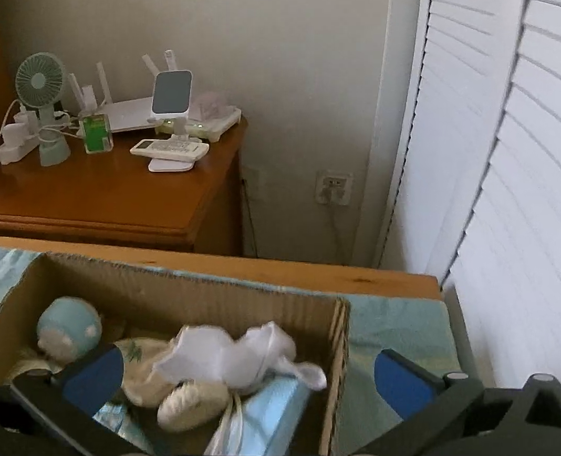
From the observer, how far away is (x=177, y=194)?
0.560 meters

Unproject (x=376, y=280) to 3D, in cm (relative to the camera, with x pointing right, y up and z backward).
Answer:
(8.8, -4.7, -34.7)

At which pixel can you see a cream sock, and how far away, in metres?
[190,406], 0.206 metres

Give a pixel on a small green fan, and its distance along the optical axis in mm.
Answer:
[41,83], 572 mm

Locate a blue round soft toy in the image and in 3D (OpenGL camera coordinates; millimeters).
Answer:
(70,325), at (-141, -64, -230)

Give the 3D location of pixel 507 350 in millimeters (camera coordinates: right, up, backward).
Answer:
(167, -85, -240)

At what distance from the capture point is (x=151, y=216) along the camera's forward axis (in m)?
0.517

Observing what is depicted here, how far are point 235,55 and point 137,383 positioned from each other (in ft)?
2.312

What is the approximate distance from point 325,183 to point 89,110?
0.543 metres

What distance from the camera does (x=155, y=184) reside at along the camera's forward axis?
1.908ft

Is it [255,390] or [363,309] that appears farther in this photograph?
[363,309]

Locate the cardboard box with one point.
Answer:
(335, 351)

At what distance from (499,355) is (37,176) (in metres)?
0.727

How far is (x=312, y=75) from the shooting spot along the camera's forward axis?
30.11 inches

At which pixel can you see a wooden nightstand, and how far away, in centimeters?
(106, 199), 54.6 centimeters

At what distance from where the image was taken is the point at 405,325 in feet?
0.995

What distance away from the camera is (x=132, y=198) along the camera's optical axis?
54.9 cm

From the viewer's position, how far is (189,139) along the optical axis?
670 mm

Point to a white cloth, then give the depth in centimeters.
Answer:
(232, 354), 22.2 centimeters

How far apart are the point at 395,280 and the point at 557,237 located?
0.169 metres

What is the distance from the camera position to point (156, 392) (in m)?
0.211

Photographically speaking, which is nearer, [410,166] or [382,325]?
[382,325]

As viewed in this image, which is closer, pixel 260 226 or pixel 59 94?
pixel 59 94
